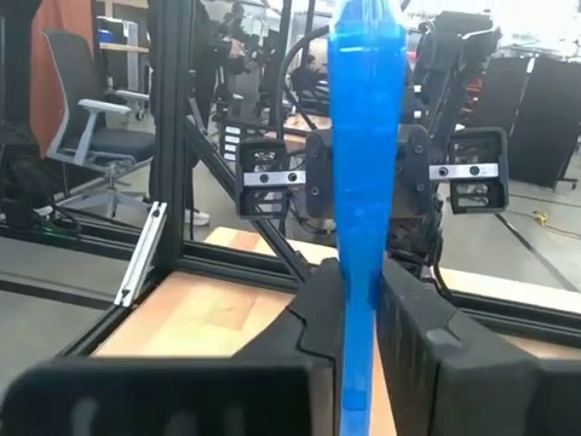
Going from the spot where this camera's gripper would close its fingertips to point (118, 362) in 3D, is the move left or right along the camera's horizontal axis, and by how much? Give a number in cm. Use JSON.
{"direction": "left", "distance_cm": 3.6}

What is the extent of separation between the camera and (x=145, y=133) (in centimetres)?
260.5

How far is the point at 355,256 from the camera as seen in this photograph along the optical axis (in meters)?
0.093

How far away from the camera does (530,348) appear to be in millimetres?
533

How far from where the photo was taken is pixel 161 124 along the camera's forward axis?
21.55 inches

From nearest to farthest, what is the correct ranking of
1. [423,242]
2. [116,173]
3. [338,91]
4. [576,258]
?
[338,91], [423,242], [116,173], [576,258]

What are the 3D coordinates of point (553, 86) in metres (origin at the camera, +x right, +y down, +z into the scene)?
(3.210, -1.603, 4.459)

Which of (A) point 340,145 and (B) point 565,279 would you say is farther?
(B) point 565,279

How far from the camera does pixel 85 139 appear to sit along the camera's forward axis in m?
2.286

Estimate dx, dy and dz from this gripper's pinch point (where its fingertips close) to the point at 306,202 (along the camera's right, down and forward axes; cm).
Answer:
(-0.9, -2.9, 15.7)

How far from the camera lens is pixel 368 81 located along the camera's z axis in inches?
2.92

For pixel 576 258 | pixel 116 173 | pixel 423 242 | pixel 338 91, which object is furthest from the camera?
pixel 576 258

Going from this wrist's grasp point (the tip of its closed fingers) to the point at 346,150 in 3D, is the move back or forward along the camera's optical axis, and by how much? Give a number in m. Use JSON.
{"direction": "back", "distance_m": 0.026}

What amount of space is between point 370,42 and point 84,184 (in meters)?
2.882

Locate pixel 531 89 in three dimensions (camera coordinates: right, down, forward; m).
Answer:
(2.996, -1.601, 4.567)

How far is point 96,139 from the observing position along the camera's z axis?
7.687ft

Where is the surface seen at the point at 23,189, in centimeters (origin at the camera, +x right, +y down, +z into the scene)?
(-39.1, -4.2, 61.1)

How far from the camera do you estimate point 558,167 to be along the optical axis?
4686mm

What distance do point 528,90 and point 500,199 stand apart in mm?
5396

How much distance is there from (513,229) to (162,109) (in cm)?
420.6

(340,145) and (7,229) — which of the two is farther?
(7,229)

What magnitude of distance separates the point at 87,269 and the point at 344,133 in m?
0.596

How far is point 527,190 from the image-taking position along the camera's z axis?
4.902m

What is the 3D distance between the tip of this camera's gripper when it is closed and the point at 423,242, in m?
0.444

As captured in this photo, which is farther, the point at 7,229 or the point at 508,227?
the point at 508,227

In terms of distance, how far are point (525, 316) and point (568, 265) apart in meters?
3.335

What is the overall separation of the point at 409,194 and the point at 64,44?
2770 mm
